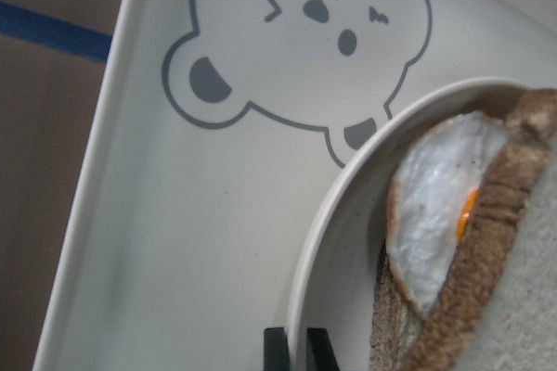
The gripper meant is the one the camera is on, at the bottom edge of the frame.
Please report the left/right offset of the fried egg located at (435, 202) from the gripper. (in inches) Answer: right 1.9
